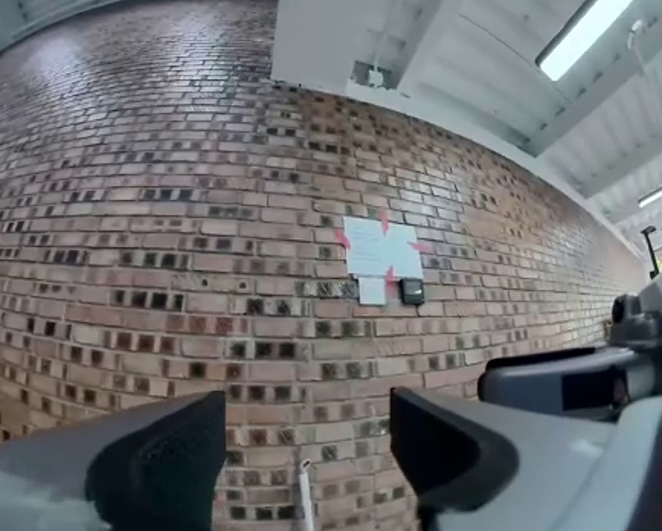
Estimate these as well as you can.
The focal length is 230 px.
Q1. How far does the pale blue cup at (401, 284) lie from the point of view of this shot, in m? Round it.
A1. can't see any pale blue cup

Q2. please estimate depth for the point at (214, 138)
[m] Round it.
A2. 0.77 metres

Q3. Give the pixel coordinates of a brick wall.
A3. (118, 261)

